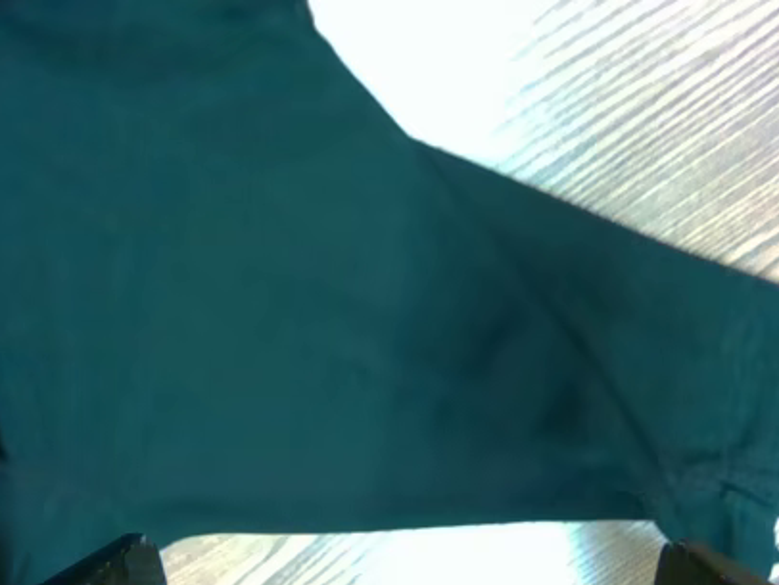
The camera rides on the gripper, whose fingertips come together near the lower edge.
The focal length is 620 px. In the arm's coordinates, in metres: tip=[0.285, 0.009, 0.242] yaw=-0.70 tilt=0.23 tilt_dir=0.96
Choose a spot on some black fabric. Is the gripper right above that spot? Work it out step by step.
Black fabric: pixel (213, 317)
Going straight down, the gripper lands at: (419, 316)
Offset right in the picture ≈ -0.115 m
Offset up in the picture ≈ -0.002 m
Picture right, in the arm's axes = (cos(yaw), sin(yaw)) = (cos(-0.70), sin(-0.70)) = (0.765, -0.644)
Picture up, in the arm's axes = (-sin(yaw), cos(yaw)) = (0.644, 0.765)
Move = offset right * picture right + offset up * picture up = -0.115 * (0.765, -0.644) + (-0.002) * (0.644, 0.765) = (-0.089, 0.073) m
Target = tip + move = (0.285, 0.009) + (-0.089, 0.073) = (0.196, 0.082) m
Distance to move = sqrt((-0.089)^2 + 0.073^2) = 0.115 m
Lined up (within 0.02 m)? 0.115 >= 0.02, so no
